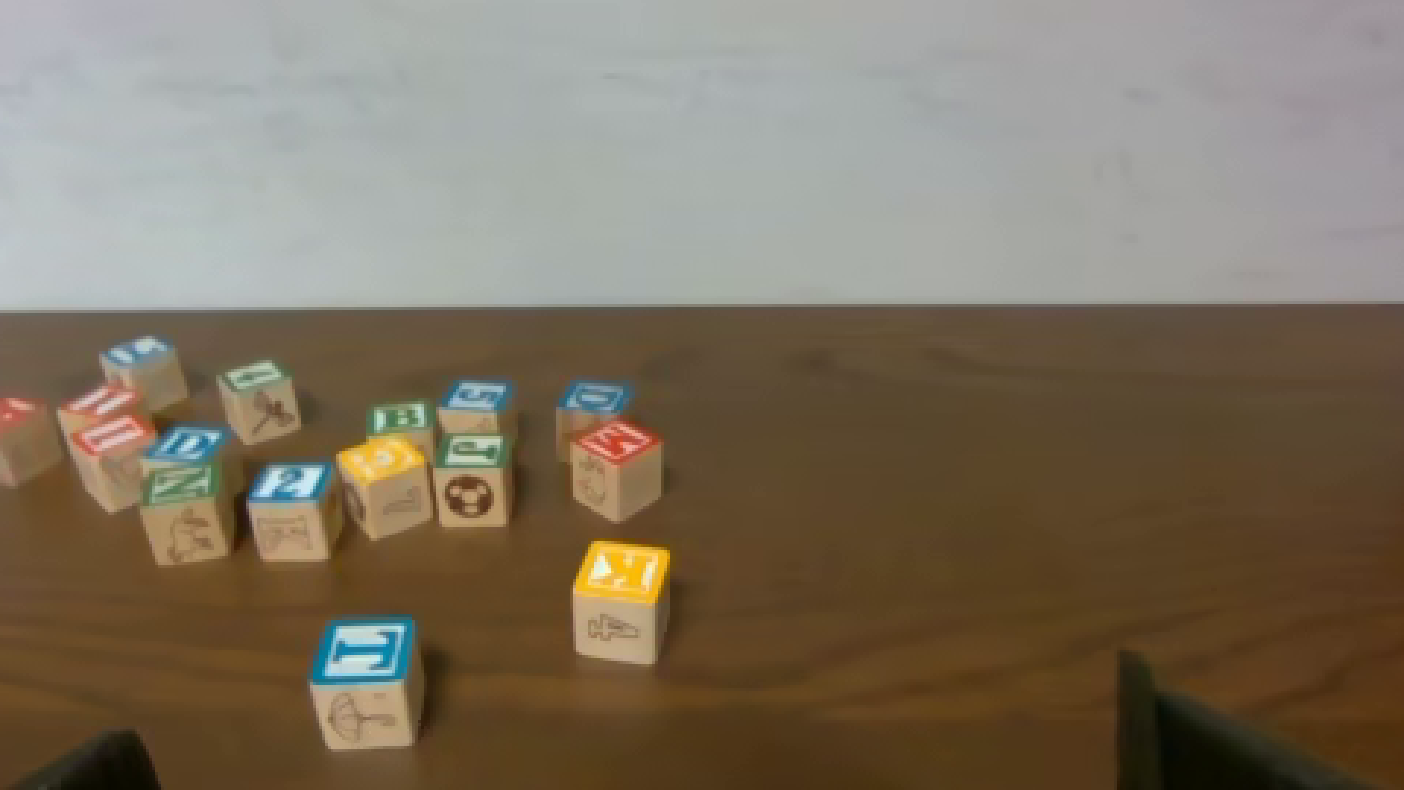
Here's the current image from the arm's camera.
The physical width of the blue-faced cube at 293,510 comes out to 3.7 centimeters.
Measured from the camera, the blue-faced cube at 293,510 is 38.0 centimeters away.
